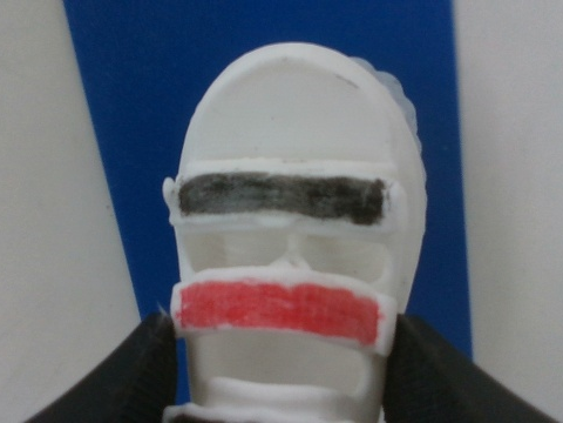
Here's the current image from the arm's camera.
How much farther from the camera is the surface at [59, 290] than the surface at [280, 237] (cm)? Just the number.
5.0
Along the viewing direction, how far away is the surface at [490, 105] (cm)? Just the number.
14.6
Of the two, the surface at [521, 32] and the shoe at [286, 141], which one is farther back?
surface at [521, 32]
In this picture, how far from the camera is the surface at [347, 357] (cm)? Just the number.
9.8
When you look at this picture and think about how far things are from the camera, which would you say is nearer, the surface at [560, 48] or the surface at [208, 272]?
surface at [208, 272]
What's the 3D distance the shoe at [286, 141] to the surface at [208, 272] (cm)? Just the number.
2.9
